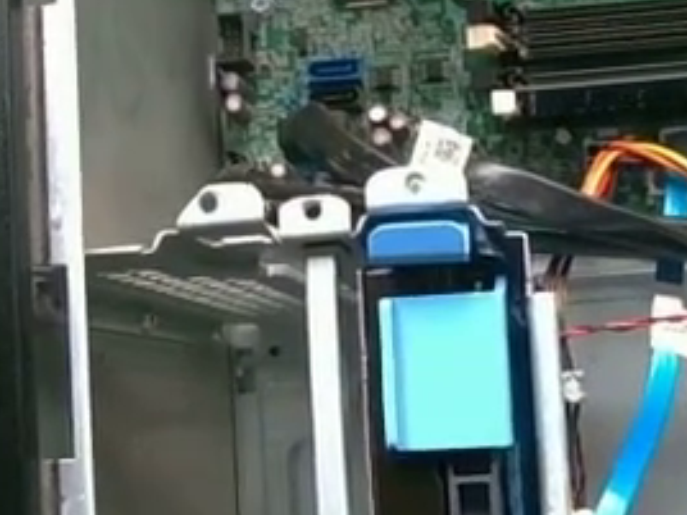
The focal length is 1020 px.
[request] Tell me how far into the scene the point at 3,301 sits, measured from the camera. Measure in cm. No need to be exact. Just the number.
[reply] 17
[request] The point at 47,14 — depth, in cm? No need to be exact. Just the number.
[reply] 18
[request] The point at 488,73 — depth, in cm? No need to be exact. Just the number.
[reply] 31
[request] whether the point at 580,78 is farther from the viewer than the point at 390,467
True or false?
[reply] true
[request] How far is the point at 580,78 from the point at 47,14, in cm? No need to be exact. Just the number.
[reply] 17
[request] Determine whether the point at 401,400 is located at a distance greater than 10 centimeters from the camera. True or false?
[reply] true
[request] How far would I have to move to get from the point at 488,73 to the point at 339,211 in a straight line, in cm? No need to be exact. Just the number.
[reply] 14
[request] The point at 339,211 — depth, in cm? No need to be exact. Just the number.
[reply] 18
